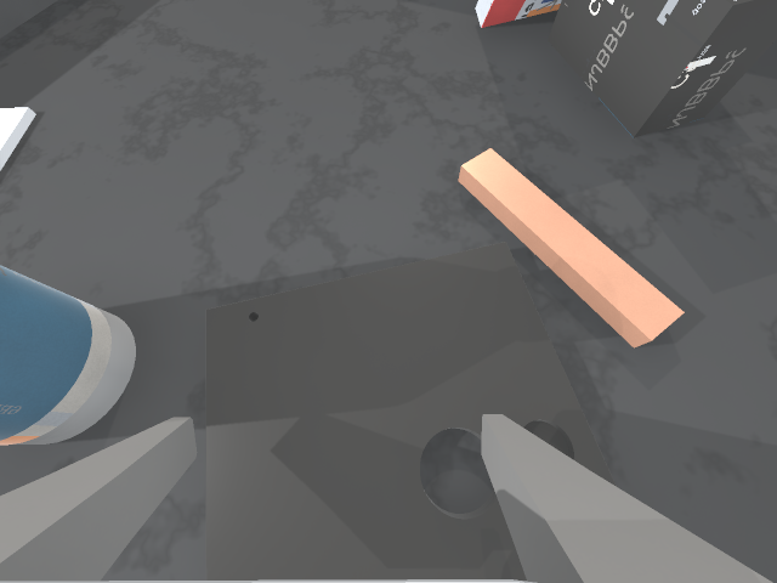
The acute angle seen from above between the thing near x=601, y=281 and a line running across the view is 55°.
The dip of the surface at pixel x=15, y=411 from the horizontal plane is 90°.
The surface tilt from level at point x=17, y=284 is 89°.
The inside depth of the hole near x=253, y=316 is 7 mm.
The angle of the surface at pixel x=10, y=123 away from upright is 89°.
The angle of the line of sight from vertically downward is 24°.
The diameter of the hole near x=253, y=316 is 5 mm.
